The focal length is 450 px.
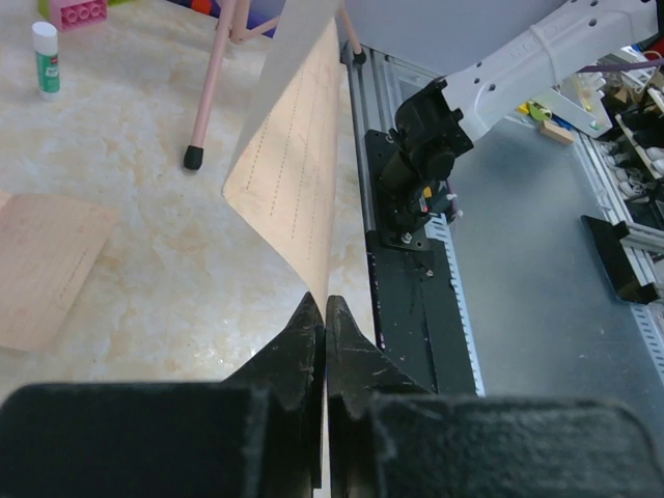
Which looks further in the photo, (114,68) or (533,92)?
(114,68)

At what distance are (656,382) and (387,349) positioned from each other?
448 mm

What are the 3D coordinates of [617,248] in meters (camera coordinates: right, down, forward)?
(0.493, -0.001, 0.775)

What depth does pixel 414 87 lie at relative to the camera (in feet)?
2.566

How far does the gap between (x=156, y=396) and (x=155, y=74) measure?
601 mm

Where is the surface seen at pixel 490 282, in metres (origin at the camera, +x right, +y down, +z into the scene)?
(0.214, 0.046, 0.610)

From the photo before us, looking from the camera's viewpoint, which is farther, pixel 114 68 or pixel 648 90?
pixel 648 90

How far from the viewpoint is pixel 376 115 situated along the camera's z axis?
696 millimetres

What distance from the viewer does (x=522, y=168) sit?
0.798 metres

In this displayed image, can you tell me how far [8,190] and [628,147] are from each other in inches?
128.68

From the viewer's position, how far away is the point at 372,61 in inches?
30.30

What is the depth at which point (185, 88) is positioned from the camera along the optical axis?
1.831ft

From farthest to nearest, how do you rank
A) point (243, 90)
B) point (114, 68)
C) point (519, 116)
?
point (519, 116)
point (243, 90)
point (114, 68)

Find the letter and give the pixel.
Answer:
[286,176]

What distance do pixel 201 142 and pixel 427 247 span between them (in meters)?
0.308

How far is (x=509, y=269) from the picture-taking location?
25.23 inches

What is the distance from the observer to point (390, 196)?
595 millimetres

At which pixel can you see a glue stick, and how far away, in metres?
(45,57), 0.423 metres

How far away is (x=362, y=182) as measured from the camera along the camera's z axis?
0.612 meters
